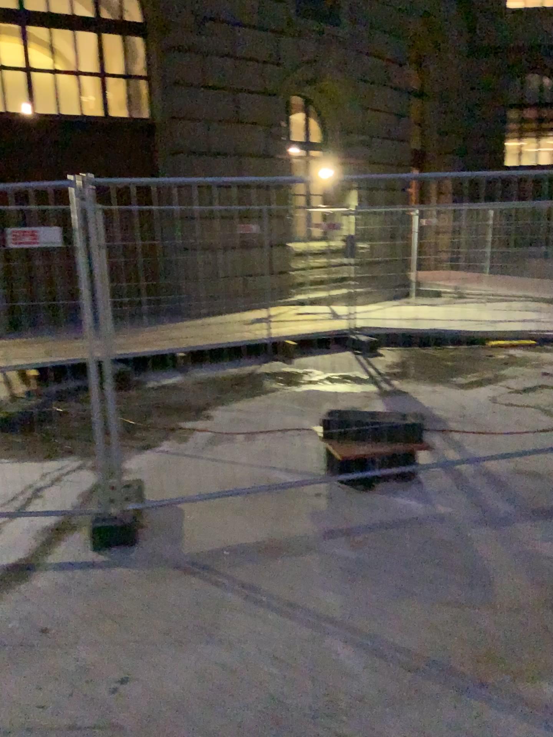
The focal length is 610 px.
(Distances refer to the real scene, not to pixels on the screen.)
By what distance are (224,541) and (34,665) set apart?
117 centimetres

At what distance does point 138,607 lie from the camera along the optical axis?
2771mm

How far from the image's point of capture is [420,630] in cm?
253

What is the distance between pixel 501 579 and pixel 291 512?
1.23m

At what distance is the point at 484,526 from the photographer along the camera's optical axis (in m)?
3.42

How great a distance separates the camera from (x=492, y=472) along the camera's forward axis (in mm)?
4176

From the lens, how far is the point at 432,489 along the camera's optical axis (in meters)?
3.89

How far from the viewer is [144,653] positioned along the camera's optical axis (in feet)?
8.02

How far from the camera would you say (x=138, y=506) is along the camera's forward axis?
3.80m

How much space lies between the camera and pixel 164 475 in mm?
4223

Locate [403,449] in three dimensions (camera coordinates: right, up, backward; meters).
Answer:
(0.83, -0.58, -3.96)

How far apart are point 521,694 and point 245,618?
1.11 meters

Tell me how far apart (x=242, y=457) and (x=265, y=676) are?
87.4 inches

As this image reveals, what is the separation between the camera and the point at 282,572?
2992mm

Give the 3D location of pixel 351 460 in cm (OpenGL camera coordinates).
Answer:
(50, -65, -398)

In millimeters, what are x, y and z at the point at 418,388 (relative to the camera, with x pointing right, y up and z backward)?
(880, -175, -3783)

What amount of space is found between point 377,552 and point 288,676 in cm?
102

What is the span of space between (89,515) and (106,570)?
0.64 m
